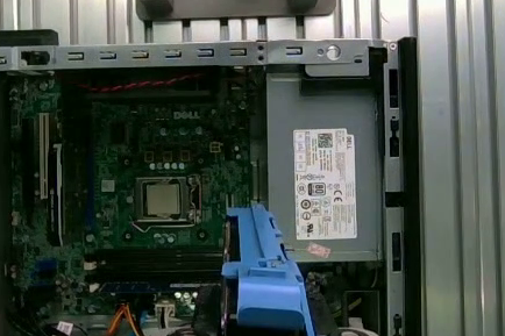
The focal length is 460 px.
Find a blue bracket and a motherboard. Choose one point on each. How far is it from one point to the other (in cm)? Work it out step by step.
Blue bracket: at (271, 293), depth ≈ 11.7 cm
Motherboard: at (132, 168), depth ≈ 46.4 cm
Gap across the image ≈ 11.1 cm
Depth gap = 46.4 - 11.7 = 34.7 cm
Distance = √(gap across the image² + depth gap²) = √(11.1² + 34.7²) = 36.4 cm
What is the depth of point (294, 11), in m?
0.476
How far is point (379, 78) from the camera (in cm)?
31.7
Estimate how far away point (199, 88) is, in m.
0.326
